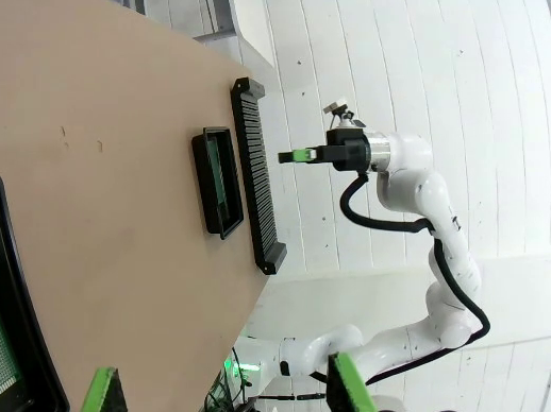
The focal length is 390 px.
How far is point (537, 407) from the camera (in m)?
1.97
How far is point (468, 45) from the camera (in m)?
1.60
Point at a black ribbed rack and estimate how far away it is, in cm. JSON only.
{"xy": [248, 90], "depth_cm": 84.1}
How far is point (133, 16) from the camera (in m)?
0.44
